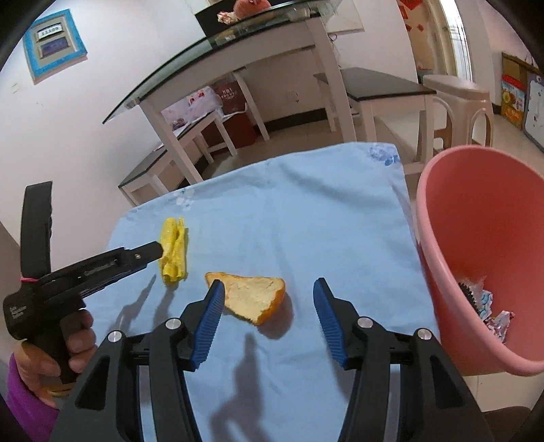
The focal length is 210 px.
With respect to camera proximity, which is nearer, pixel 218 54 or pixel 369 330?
pixel 369 330

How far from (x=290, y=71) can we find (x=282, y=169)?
62.94 inches

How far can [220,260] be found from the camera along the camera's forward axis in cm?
21.0

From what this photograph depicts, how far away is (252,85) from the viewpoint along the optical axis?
143.3 cm

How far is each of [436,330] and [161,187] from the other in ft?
3.617

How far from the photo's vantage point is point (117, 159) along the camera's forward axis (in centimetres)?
94.1

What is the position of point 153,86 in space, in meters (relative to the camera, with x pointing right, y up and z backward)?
(-0.367, 0.453, -0.461)

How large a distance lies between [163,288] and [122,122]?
132.4 centimetres

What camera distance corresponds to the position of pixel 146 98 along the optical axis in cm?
51.5

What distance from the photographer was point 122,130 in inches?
37.44

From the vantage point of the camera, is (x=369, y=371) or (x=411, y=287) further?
(x=411, y=287)

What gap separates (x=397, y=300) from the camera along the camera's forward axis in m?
0.113

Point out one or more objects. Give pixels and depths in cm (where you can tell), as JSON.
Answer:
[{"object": "pink bucket", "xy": [442, 245]}, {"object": "orange peel", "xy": [252, 298], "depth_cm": 15.2}]

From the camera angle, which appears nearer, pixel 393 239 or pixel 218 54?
pixel 393 239

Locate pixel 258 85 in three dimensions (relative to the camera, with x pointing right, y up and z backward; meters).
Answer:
(-0.097, 1.206, -1.429)

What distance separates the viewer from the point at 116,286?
25.4 cm

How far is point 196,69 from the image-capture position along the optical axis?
1.467ft

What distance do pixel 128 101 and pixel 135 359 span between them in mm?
672
